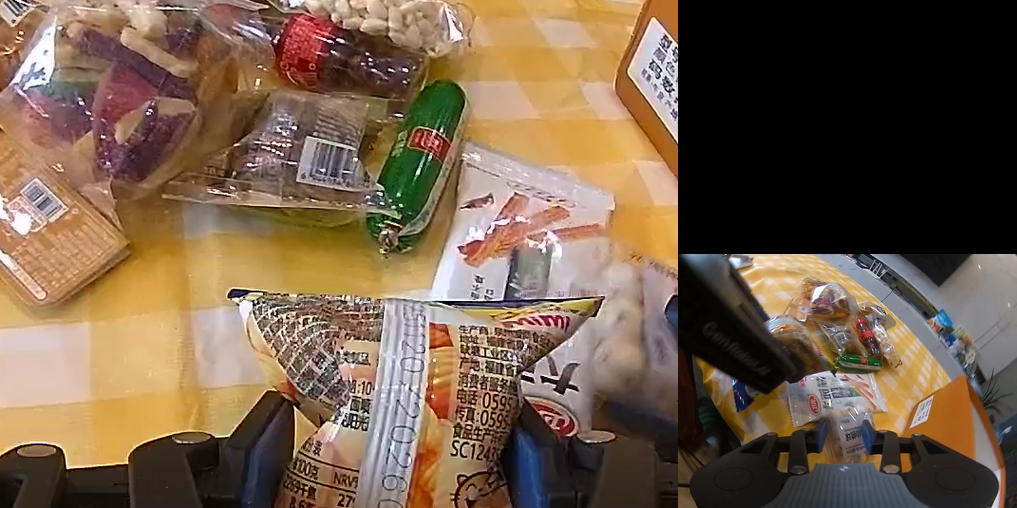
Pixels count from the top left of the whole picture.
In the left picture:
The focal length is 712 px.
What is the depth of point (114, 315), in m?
0.20
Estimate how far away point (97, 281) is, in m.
0.21
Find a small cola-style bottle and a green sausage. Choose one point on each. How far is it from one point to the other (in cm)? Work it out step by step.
Small cola-style bottle: at (348, 57), depth ~ 27.2 cm
Green sausage: at (420, 166), depth ~ 24.1 cm
Difference in the image plane ~ 5.4 cm
Depth difference = 27.2 - 24.1 = 3.1 cm
Straight-line distance = sqrt(difference in the image plane**2 + depth difference**2) = sqrt(5.4**2 + 3.1**2) = 6.2 cm
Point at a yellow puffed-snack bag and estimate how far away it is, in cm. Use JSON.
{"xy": [396, 394], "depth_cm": 12.3}
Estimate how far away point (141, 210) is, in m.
0.23
